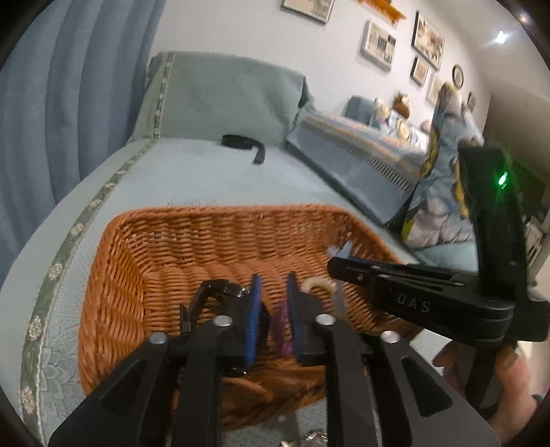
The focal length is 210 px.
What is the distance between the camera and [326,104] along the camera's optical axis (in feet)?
3.760

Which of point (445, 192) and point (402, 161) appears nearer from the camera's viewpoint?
point (445, 192)

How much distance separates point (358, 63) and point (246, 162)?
1.158 meters

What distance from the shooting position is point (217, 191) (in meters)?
0.399

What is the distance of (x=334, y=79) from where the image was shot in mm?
1050

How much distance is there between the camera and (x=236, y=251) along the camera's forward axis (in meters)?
0.232

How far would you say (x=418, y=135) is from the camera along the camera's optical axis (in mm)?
1122

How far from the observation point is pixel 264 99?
88.2cm

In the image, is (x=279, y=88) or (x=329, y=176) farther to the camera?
(x=279, y=88)

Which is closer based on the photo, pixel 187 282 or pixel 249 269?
pixel 187 282

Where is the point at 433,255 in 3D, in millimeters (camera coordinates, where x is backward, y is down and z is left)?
(-354, 60, -340)

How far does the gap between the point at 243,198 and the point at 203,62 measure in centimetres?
82.2

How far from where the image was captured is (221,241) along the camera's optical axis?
0.730ft

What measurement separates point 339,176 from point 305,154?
10.20 inches

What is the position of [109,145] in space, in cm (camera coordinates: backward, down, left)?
(-56.2, -30.5, 61.2)

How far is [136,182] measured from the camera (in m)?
0.370

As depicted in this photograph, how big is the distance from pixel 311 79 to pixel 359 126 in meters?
0.615

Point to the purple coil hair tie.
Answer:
(280, 330)
